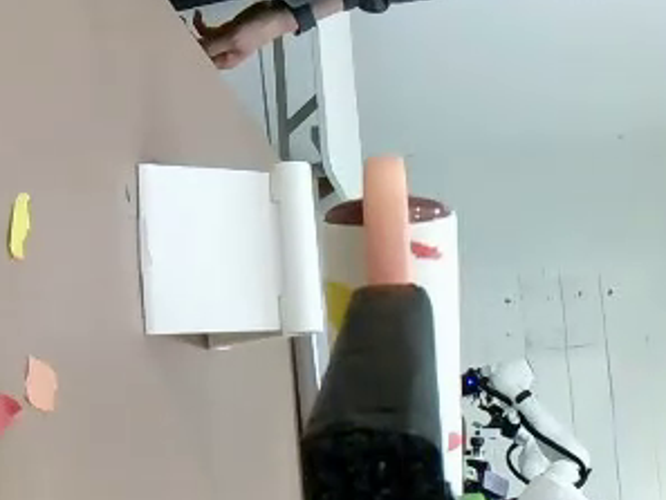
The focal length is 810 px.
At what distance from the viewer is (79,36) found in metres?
0.405

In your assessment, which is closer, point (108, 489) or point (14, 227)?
point (14, 227)

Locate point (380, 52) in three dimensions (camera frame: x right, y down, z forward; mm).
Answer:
(195, -840, 3366)

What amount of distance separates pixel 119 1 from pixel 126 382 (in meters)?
0.225

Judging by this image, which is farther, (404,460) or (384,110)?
(384,110)

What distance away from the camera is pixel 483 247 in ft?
14.800

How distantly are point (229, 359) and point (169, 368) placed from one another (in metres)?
0.139

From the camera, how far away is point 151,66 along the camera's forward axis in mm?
512

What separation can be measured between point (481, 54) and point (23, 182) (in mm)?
3202

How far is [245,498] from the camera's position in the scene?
2.062 feet

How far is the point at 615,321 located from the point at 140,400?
13.691ft

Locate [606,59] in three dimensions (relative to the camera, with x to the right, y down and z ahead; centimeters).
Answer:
(117.9, -85.1, 334.0)

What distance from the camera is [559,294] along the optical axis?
436.2 cm

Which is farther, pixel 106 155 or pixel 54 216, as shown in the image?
pixel 106 155

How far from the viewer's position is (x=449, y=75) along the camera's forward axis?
3.533m

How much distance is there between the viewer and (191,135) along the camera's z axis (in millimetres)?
592

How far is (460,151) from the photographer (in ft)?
14.576

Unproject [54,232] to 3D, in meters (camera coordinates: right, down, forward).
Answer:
(-0.128, -0.010, 0.359)

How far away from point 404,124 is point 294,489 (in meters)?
3.374

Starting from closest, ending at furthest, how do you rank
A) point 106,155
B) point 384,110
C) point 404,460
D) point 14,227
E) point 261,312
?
point 404,460
point 14,227
point 106,155
point 261,312
point 384,110

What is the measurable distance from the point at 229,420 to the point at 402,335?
0.499 m

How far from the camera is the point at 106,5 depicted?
17.46 inches

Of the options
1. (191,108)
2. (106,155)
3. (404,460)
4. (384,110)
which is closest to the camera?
(404,460)
